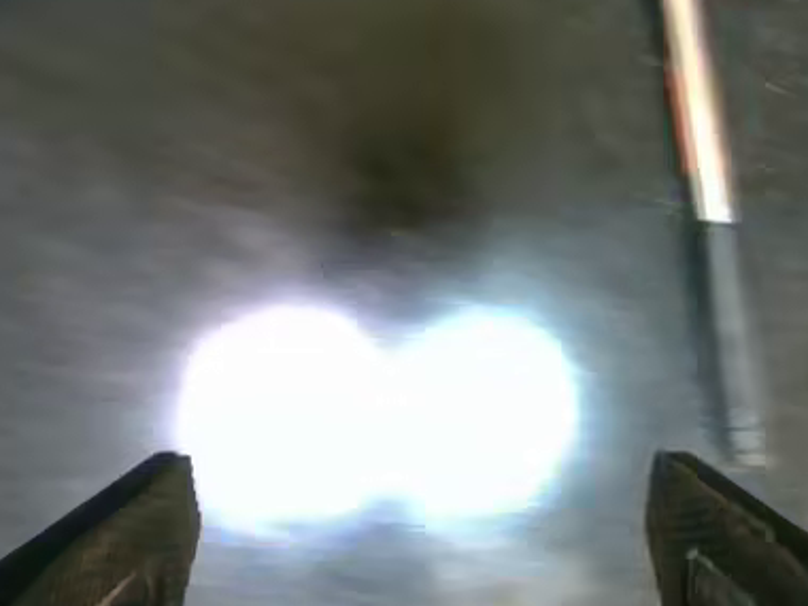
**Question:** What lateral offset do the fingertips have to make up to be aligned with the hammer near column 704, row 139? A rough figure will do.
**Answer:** right: 3 inches

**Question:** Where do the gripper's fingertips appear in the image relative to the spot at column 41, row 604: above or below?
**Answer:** above

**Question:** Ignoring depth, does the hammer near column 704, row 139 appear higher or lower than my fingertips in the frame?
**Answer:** higher

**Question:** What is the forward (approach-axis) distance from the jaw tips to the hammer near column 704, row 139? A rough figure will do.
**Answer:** ~5 inches

